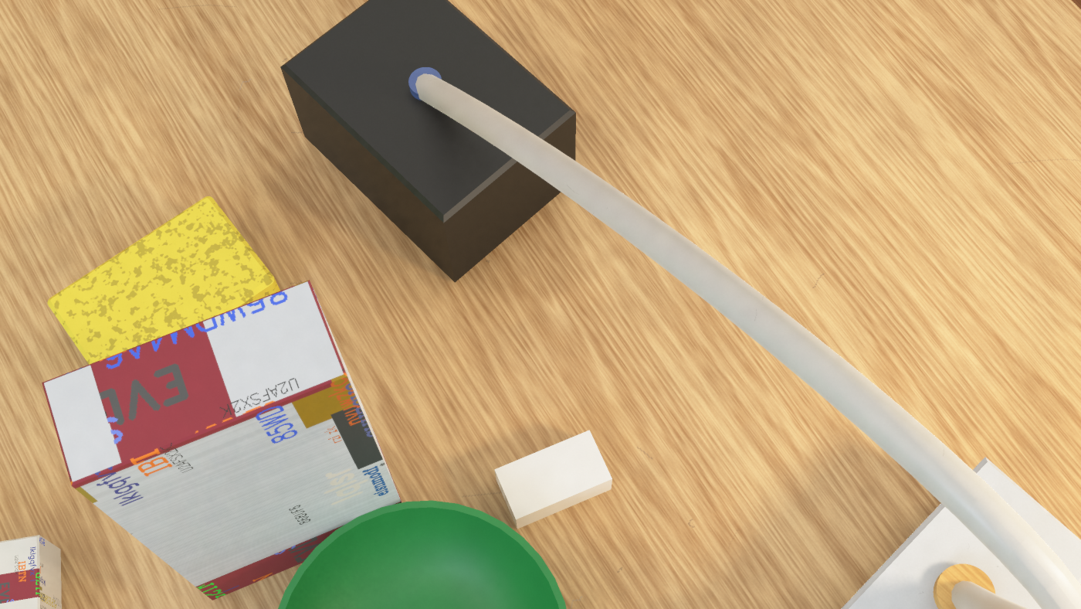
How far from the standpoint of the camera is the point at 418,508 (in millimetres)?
558

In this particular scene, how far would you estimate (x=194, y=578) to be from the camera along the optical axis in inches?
21.25

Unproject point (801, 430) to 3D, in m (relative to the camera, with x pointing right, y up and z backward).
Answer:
(0.120, -0.057, -0.603)

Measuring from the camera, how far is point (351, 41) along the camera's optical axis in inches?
24.22

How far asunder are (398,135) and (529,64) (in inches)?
4.73

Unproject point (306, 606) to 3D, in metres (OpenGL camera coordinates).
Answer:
(-0.098, -0.127, -0.553)

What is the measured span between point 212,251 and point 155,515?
0.18 m

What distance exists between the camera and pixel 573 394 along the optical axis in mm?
612

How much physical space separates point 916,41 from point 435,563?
367mm

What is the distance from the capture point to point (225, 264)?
1.996ft

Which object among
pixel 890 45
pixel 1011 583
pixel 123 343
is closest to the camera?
pixel 1011 583

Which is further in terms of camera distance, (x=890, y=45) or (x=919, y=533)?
(x=890, y=45)

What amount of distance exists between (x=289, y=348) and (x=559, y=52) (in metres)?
0.31

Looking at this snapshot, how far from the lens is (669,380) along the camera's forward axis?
614mm

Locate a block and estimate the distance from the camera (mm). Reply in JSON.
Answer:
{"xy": [554, 479], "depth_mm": 579}

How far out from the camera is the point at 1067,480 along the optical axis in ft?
1.94

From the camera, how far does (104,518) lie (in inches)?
23.34

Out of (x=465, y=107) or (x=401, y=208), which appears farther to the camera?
(x=401, y=208)
